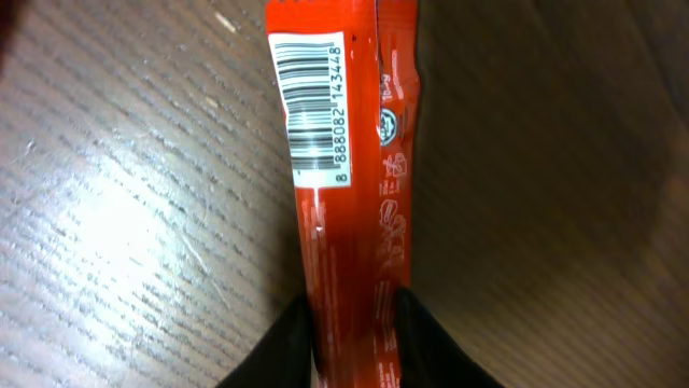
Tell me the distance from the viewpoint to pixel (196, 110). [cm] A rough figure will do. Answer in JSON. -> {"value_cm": 8}
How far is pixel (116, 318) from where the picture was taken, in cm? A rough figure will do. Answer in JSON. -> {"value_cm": 9}
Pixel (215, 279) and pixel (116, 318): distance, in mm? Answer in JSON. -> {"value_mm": 28}
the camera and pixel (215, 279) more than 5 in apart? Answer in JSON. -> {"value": false}
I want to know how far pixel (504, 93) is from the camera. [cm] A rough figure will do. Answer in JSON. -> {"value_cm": 9}
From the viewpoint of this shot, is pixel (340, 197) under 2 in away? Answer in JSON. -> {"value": false}
